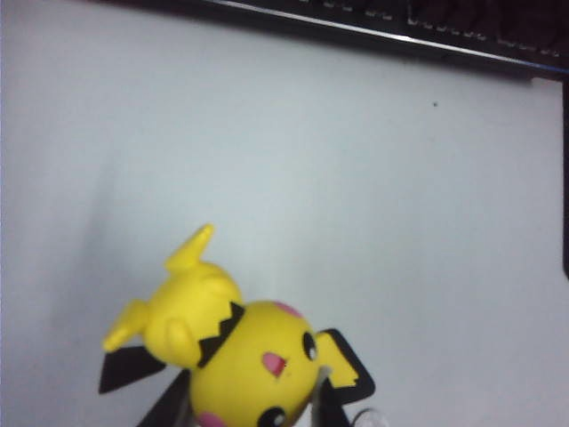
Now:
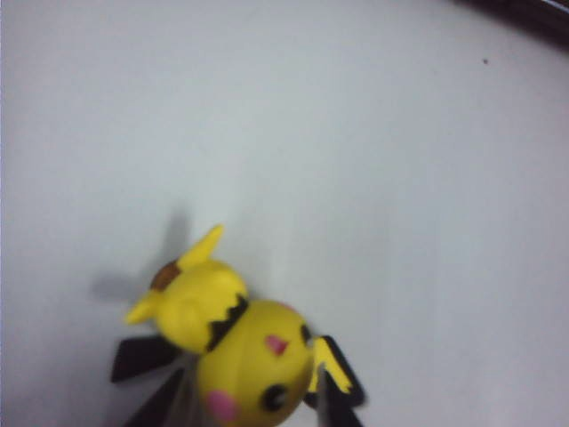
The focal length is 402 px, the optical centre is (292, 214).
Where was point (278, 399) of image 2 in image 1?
moved
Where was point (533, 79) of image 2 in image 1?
[484, 111]
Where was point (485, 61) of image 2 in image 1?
[435, 105]
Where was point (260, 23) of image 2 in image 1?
[244, 110]
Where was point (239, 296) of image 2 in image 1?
[234, 304]
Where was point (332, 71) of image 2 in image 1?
[301, 135]
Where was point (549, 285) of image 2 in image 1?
[514, 282]
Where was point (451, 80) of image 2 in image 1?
[403, 125]
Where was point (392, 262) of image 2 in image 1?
[362, 273]
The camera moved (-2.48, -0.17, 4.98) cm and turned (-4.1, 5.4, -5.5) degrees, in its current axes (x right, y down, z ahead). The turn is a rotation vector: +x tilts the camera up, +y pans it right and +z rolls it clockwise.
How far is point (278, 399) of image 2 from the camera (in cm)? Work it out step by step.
In image 1: it moved, so can't triangulate
Estimated depth ≈ 8.6 cm
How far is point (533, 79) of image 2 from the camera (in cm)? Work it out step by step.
In image 1: (484, 111)
Lens distortion: small
Without the rotation = (484, 111) rotated by (4.1, -5.4, 5.5) degrees = (453, 101)
Disparity in x = 453 − 533 = -80 px
Pixels from centre = 453 − 292 = 161 px
Depth = (focal length × move right − pixels from centre × move ahead) / disparity = (402 × (-2.48) − 161 × 4.98) / (-80) = (-996.96 − 801.78) / (-80) = -1798.74 / (-80) = 22.5 cm
